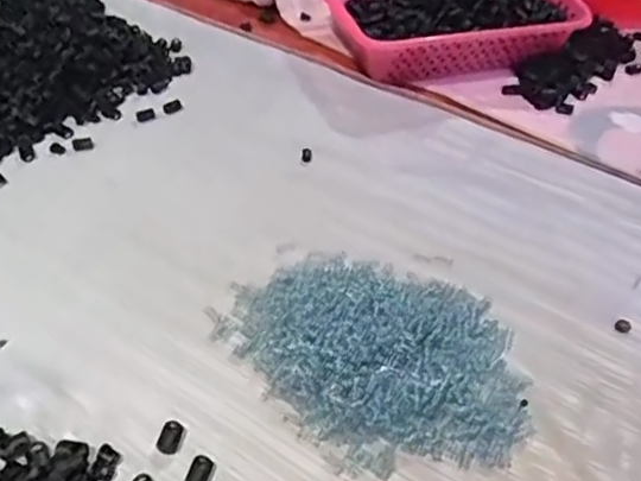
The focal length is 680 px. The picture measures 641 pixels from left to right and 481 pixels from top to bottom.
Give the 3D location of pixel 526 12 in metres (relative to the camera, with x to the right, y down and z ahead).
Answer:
(0.250, -0.277, 0.798)

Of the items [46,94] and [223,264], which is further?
[46,94]

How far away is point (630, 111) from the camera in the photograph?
793mm

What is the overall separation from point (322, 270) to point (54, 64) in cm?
39.0

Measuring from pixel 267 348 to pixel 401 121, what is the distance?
348mm

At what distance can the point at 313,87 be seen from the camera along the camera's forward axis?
2.622 feet

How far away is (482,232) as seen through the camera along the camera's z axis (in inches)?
24.47

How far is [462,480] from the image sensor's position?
1.505ft

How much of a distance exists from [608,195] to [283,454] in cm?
42.8

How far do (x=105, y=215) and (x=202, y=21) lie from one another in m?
0.360

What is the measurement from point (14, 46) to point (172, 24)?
19.3cm

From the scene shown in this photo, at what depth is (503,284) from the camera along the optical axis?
1.905 ft

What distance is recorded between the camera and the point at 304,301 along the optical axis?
1.763ft

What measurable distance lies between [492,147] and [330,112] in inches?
7.23

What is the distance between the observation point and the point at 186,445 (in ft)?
1.524

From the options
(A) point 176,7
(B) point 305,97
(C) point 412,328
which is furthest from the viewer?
(A) point 176,7

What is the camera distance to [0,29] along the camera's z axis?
77.7 centimetres

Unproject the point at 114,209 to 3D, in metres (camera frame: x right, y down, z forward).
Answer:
(-0.193, -0.029, 0.642)

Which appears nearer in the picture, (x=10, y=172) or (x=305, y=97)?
(x=10, y=172)

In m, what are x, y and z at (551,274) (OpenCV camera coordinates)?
(0.204, 0.030, 0.592)

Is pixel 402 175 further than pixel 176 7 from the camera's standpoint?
No

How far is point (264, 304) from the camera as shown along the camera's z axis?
1.786 ft

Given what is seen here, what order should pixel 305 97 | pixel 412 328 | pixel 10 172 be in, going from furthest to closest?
pixel 305 97, pixel 10 172, pixel 412 328
